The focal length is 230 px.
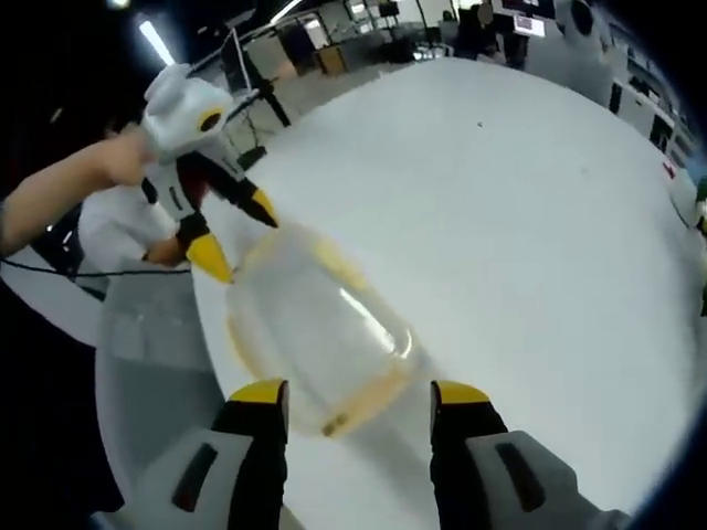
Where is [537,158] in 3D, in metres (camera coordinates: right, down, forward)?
(0.286, -0.180, 0.256)

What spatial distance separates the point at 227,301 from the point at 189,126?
25.3cm

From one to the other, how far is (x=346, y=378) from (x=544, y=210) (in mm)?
304

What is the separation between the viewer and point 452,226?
249 mm

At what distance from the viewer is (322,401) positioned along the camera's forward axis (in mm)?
204

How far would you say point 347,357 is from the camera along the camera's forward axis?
21.8cm

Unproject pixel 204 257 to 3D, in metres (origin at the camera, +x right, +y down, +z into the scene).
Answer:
(-0.129, -0.012, 0.168)

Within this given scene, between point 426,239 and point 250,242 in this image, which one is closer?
point 426,239

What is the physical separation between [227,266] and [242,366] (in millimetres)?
143

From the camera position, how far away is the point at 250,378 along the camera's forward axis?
23.8 cm

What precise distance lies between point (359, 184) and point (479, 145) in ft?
0.699

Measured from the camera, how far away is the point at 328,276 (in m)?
0.270

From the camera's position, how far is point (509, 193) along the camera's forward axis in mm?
244

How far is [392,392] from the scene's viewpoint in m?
0.189

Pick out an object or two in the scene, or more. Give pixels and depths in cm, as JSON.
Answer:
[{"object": "container", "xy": [320, 336], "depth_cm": 23.7}]

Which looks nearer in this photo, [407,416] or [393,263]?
[407,416]

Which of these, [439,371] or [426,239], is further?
[426,239]

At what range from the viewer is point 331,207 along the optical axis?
1.071 feet
